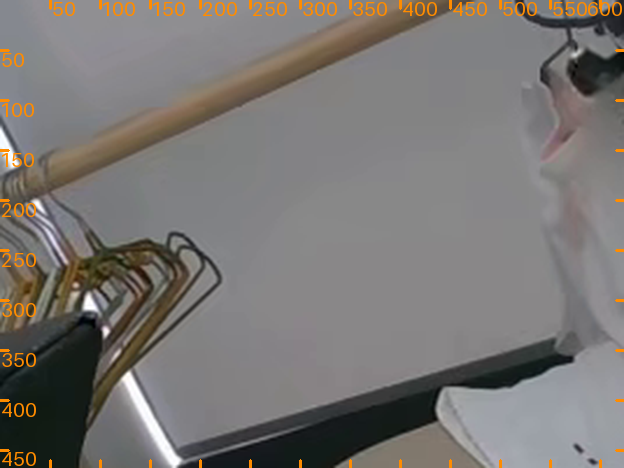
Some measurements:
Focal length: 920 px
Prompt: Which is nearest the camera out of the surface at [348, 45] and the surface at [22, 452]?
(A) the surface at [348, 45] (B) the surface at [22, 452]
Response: B

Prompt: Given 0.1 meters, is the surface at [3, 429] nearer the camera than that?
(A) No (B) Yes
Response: B

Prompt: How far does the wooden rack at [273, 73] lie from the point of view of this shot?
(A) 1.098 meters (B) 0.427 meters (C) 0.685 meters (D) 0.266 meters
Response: C

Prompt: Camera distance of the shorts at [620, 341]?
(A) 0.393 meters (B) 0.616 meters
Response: B

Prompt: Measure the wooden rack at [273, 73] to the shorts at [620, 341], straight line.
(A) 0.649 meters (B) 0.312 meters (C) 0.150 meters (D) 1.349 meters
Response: B

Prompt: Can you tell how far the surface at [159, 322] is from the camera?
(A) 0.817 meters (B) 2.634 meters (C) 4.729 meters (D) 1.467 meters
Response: A

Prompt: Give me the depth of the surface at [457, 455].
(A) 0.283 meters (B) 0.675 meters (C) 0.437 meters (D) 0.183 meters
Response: B

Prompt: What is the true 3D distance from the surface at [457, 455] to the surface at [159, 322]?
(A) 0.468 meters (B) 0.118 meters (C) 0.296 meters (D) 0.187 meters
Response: C

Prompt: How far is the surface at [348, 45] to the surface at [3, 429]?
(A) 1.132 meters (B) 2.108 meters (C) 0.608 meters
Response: C

